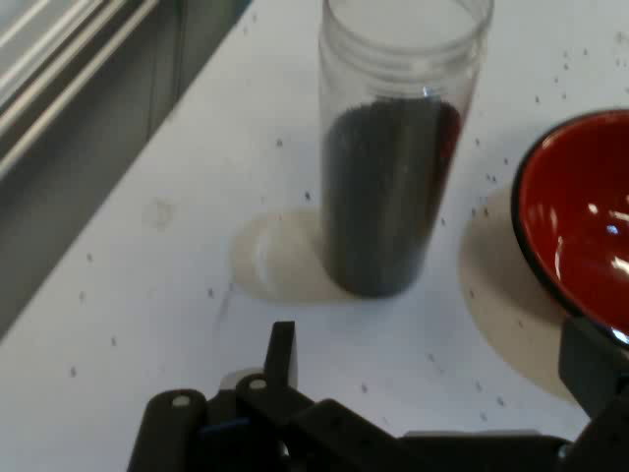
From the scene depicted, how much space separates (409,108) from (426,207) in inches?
2.97

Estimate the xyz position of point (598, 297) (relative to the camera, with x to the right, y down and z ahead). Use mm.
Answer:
(165, 36, 350)

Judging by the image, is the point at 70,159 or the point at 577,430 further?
the point at 70,159

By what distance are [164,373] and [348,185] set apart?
0.510 feet

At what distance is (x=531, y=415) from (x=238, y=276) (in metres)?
0.18

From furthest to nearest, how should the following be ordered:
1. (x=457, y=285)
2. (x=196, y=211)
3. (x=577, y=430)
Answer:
(x=196, y=211), (x=457, y=285), (x=577, y=430)

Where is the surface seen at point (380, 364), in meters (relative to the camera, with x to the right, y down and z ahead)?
(0.037, 0.072, 0.333)

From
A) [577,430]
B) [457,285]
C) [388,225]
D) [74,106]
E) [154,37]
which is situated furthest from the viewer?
[154,37]

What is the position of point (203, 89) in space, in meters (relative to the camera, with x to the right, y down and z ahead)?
(-0.083, -0.109, 0.446)

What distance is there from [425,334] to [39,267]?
0.52 meters

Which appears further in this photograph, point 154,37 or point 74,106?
point 154,37

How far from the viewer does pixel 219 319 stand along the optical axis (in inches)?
13.75

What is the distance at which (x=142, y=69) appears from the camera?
2.437 ft

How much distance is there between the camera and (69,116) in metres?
0.64

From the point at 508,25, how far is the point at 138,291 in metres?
0.35

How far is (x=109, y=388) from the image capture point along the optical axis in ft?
1.08

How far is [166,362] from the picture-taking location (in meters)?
0.34

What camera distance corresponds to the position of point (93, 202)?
2.461 ft

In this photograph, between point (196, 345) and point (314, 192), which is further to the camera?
point (314, 192)

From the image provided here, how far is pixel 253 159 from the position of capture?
411mm

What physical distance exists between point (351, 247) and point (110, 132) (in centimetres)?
51.5

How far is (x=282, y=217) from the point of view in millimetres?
385

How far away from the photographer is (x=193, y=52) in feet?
2.77
